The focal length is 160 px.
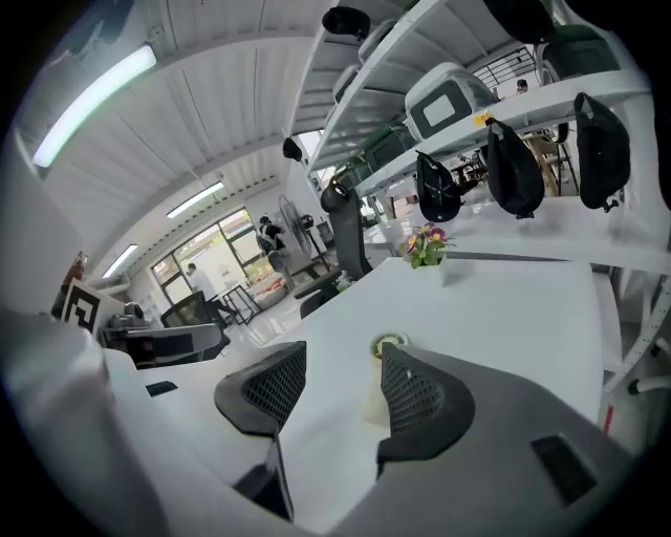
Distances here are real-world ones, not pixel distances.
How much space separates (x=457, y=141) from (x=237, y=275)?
4766 millimetres

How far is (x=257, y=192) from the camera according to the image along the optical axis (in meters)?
3.719

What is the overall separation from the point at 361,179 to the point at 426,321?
98.0 cm

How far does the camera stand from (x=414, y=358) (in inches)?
2.70

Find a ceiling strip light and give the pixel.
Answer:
(91, 95)

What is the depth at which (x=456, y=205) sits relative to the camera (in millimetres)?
460

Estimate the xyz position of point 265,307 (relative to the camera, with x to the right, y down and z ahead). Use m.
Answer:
(-1.588, 0.836, 3.029)

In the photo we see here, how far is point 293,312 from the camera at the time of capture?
2.415 meters

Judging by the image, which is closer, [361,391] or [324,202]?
[361,391]

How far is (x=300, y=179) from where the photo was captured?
4122 mm

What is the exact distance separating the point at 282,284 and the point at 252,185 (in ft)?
9.295

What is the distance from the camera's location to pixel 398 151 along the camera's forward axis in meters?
0.653

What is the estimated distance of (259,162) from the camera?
111.93 inches

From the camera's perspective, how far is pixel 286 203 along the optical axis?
1.644 meters

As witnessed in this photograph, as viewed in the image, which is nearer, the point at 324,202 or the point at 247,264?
the point at 324,202

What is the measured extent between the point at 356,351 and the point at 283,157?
3.912 metres

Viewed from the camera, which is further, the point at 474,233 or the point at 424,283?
the point at 474,233

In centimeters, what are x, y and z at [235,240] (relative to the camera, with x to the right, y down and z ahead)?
(-285.6, -70.4, 372.2)
